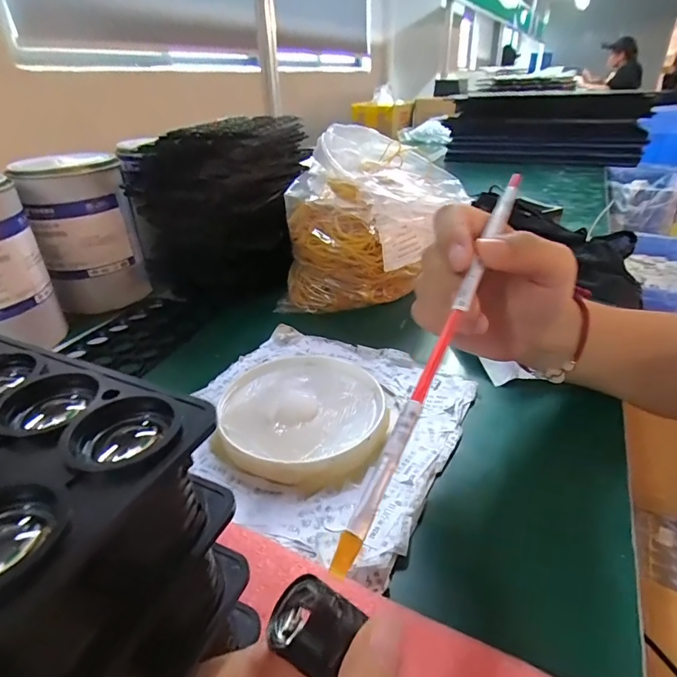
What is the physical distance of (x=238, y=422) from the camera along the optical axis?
0.31m

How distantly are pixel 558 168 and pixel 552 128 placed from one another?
0.11m

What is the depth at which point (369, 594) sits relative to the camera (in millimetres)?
210

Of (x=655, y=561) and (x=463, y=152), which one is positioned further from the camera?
(x=463, y=152)

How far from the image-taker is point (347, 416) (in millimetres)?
318

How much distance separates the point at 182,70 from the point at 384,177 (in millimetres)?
2099

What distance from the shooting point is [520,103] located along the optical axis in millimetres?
1161

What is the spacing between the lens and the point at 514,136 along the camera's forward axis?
1180 millimetres

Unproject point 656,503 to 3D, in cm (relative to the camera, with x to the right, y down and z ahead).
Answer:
(55.6, 28.8, 77.2)

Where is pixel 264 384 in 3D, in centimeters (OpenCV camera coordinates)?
(-5.8, 3.6, 34.4)

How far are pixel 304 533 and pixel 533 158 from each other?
121.2 centimetres

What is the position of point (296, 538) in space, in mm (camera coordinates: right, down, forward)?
(-23, 111, 245)

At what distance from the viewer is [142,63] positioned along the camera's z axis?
198.5 cm

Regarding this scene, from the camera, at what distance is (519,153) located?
117.7 centimetres

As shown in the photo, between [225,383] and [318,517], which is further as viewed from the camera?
[225,383]

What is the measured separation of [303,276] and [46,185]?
0.26 meters

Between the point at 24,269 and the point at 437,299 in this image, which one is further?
the point at 24,269

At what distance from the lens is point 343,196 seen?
1.512ft

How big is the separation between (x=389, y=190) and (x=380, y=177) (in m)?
0.02

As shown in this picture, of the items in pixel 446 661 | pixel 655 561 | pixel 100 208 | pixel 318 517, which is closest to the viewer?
pixel 446 661

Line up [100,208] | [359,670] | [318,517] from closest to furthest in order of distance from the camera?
[359,670] → [318,517] → [100,208]

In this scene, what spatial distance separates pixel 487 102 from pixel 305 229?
1012 mm

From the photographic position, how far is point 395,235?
435 millimetres
